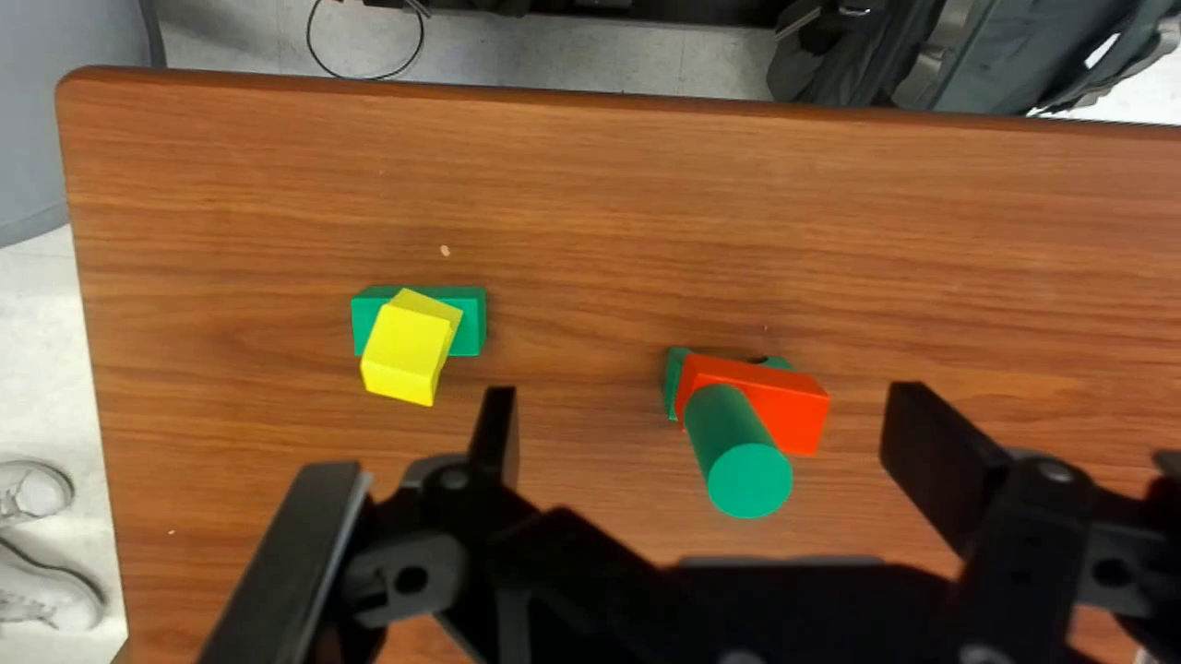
Operator: Suppose the red block at pixel (789, 399) moved straight down the image without any sideways drift. Would it end up in the left half of the frame?
Robot: No.
Operator: Which side of the cylindrical block at pixel (744, 464), left or right from the camera's view, can a gripper come in from sideways with no risk of bumping the green block at pixel (465, 298)?
Robot: Right.
Operator: From the viewpoint of someone looking out from the camera, is the red block at pixel (789, 399) on their left or right?
Robot: Right.
Operator: If the green block at pixel (465, 298) tows the cylindrical block at pixel (744, 464) behind it, which way is the pair heading in the image, left or right?
Robot: Left.
Operator: If the photo is cropped starting at the lower edge, would the green block at pixel (465, 298) be removed before the cylindrical block at pixel (744, 464)?
Robot: No.
